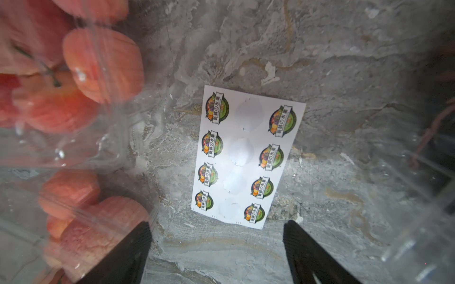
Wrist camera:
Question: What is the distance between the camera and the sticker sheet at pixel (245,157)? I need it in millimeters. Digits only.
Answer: 135

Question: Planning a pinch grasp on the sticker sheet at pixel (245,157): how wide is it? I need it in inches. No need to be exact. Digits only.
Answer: 3

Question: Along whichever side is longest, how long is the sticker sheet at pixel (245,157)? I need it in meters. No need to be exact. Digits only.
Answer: 0.12

